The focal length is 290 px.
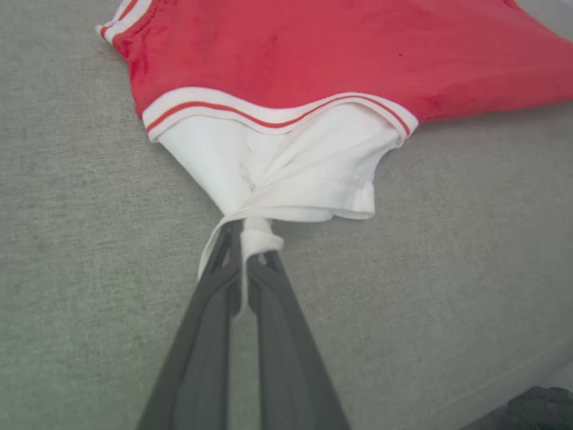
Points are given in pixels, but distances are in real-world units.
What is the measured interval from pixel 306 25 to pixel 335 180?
14.8cm

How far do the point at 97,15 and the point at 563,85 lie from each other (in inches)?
13.75

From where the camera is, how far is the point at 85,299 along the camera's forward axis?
0.116 metres

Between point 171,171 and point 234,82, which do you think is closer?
point 171,171

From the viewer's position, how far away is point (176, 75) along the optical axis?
5.86 inches

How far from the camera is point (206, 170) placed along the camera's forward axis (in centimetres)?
13.4

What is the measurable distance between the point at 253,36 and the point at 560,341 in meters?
0.269

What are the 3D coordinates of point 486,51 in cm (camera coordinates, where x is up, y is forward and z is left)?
(12.8, 23.1, -15.7)

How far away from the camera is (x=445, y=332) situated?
157 mm

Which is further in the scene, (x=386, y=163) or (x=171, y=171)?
(x=386, y=163)

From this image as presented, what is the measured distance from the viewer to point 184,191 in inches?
5.70

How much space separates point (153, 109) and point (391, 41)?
0.189 metres

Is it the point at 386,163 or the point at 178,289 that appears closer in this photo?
the point at 178,289

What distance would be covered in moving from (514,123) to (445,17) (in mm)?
112

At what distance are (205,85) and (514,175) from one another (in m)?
0.215

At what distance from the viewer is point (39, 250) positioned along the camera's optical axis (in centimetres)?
11.7

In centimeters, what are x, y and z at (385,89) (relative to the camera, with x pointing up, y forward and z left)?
(7.8, 18.3, -6.1)

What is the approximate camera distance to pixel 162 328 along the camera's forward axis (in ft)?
0.397

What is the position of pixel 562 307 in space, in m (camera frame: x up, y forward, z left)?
(-0.057, 0.186, -0.168)

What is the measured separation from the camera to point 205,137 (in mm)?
139

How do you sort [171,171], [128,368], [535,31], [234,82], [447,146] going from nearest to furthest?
1. [128,368]
2. [171,171]
3. [234,82]
4. [447,146]
5. [535,31]

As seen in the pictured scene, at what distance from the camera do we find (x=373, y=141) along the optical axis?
0.161 metres

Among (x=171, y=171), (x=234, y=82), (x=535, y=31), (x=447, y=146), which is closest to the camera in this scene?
(x=171, y=171)
